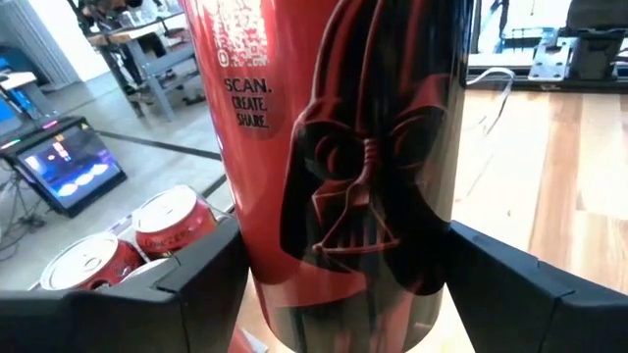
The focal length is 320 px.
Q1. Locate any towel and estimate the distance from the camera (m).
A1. I can't find the towel in this picture.

